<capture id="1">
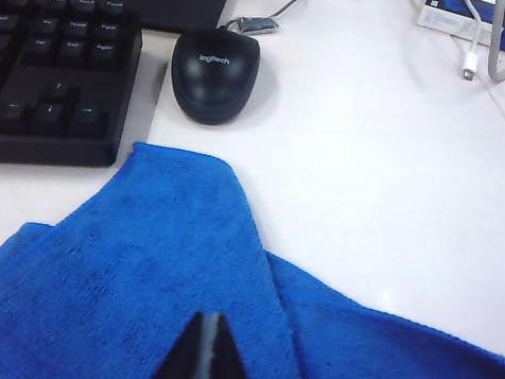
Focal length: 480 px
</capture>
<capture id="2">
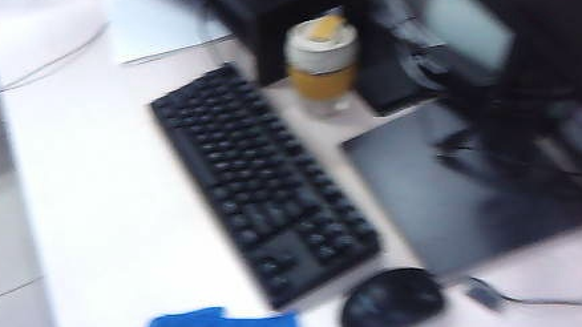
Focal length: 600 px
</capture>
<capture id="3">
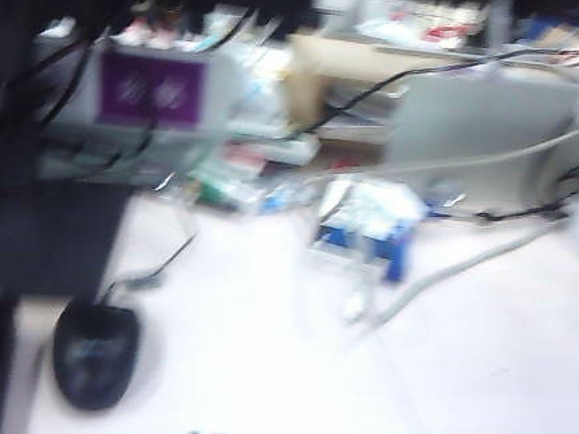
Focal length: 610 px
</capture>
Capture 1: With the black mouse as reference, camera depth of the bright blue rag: closer.
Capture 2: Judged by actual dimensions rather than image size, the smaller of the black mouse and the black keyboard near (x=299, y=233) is the black mouse.
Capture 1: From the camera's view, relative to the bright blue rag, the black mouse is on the right.
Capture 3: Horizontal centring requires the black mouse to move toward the right.
